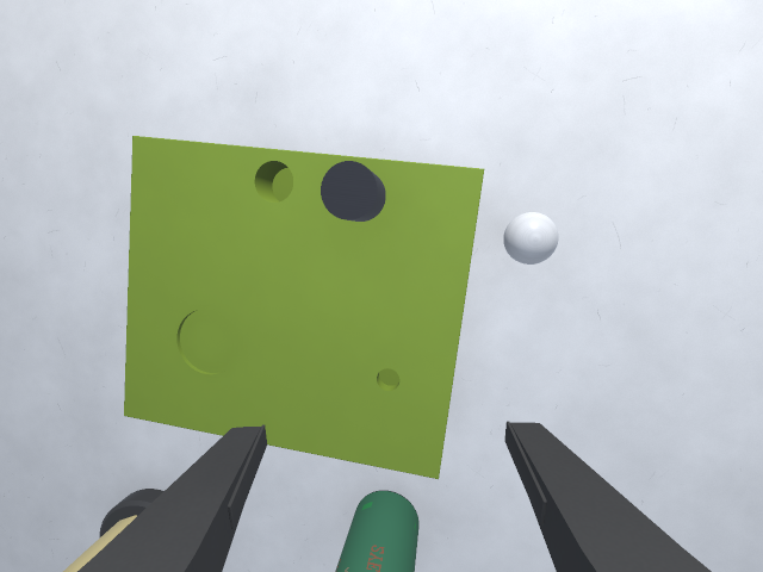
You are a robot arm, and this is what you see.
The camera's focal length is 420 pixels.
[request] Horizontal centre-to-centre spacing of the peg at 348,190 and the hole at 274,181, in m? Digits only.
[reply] 0.05
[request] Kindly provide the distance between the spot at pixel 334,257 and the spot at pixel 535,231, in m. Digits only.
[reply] 0.13
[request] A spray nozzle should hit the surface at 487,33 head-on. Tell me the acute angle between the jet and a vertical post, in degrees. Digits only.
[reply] 0
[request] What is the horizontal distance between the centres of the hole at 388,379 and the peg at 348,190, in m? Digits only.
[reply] 0.11
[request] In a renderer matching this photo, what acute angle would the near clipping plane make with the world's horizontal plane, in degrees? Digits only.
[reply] 11
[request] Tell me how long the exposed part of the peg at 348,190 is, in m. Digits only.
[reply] 0.03
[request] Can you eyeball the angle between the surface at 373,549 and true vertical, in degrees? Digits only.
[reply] 0
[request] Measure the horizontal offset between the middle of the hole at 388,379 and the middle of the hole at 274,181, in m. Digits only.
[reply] 0.14
